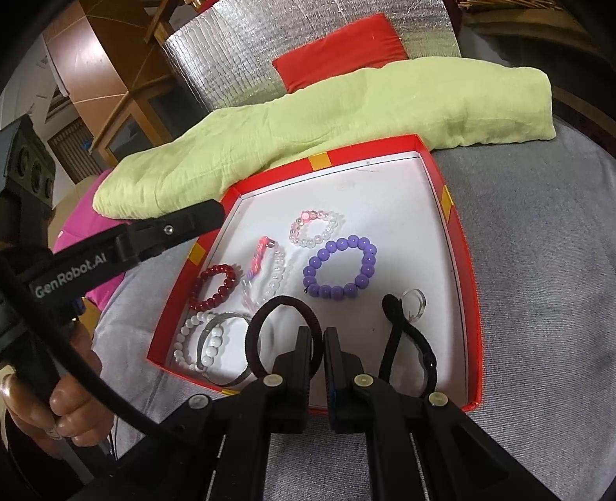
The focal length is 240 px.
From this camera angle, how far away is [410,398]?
2.68 inches

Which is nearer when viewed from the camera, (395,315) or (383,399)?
(383,399)

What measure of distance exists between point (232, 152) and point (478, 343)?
1.094 ft

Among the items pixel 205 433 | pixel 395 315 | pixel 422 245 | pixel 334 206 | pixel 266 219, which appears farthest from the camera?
pixel 266 219

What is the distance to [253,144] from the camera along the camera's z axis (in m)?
0.295

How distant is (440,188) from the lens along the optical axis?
16.6 cm

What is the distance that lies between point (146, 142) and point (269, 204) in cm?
81.8

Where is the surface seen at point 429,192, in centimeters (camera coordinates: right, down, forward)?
(11.1, -5.5, 19.7)

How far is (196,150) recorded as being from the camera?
0.357 metres

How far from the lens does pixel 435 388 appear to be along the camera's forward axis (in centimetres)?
9.7

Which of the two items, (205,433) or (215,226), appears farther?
(215,226)

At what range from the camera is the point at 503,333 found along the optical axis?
3.96 inches

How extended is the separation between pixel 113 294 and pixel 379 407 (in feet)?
1.849

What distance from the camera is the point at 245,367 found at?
0.156 m

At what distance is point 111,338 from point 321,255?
0.390 m

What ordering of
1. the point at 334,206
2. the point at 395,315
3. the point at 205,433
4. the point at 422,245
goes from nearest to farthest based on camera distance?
the point at 205,433
the point at 395,315
the point at 422,245
the point at 334,206

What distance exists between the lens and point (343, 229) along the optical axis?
20.8cm

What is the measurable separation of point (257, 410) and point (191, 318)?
182 mm

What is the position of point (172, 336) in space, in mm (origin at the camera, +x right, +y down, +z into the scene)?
(-143, 86, 212)

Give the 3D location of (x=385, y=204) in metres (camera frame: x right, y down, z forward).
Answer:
(0.070, -0.042, 0.208)

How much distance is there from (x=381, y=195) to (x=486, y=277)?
0.408 feet

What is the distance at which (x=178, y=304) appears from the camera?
22.9 cm
